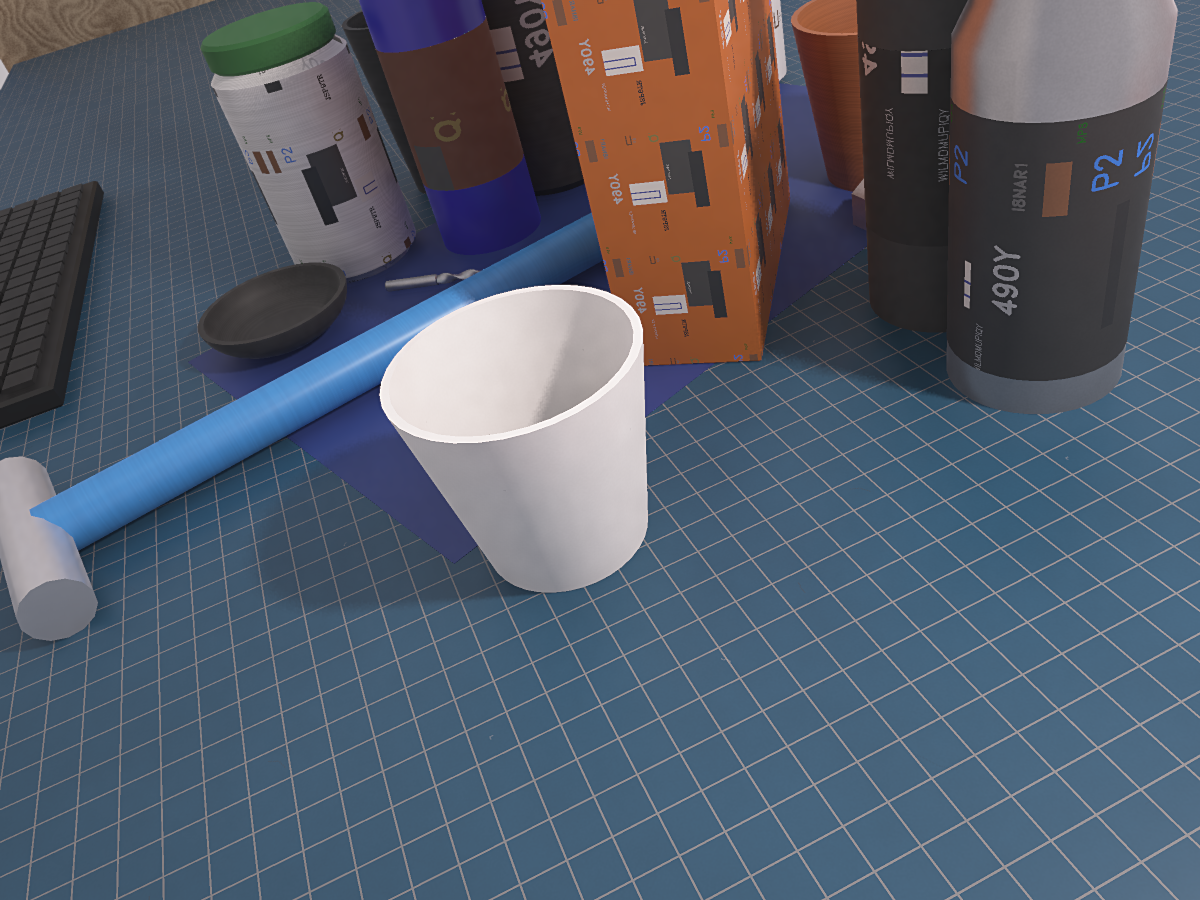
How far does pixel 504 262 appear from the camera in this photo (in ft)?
1.54

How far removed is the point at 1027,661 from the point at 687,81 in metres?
0.22

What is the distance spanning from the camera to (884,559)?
0.30 m

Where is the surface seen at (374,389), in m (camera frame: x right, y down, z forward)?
(-0.108, -0.029, 0.453)

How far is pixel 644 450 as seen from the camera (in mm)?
314

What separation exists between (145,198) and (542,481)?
62.5 cm

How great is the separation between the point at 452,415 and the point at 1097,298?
0.22m

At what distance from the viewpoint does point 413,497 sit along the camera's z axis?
38.1cm

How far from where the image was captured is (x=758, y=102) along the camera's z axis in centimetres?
40.4

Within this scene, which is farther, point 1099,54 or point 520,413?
point 520,413

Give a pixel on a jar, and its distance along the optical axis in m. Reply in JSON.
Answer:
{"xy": [310, 138], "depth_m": 0.493}

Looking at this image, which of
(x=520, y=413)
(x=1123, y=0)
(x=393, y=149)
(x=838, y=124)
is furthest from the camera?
(x=393, y=149)

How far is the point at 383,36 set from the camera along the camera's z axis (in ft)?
1.55

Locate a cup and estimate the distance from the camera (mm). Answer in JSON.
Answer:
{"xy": [550, 472], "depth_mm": 279}

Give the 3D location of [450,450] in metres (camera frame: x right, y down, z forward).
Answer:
(-0.043, 0.000, 0.272)

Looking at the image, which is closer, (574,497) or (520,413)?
(574,497)

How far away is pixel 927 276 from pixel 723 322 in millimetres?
83

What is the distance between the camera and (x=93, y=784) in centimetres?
30.3

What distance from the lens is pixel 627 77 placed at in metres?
0.34
